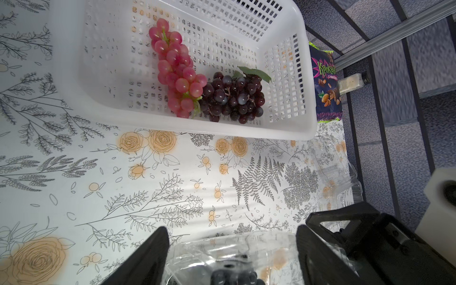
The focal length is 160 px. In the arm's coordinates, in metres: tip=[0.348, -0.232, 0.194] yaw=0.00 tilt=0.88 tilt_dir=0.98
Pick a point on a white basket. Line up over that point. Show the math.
White basket: at (197, 128)
Spot straight below the gripper: (163, 202)
Offset right in the image: about 0.004 m
Offset up in the image: about 0.078 m
Image right, in the arm's axes = (cos(yaw), sin(yaw)) = (cos(0.00), sin(0.00)) = (1.000, 0.000)
Image up, in the arm's axes = (-sin(yaw), cos(yaw)) = (0.000, 1.000)
Move = offset right * image right + offset up * image up = 0.004 * (1.000, 0.000) + 0.078 * (0.000, 1.000) = (0.004, 0.078) m
Goal = tip + move = (0.348, -0.232) + (0.004, 0.078) = (0.352, -0.154) m
Distance to move = sqrt(0.004^2 + 0.078^2) = 0.078 m
Lined up before moving (within 0.02 m)? 0.078 >= 0.02, so no
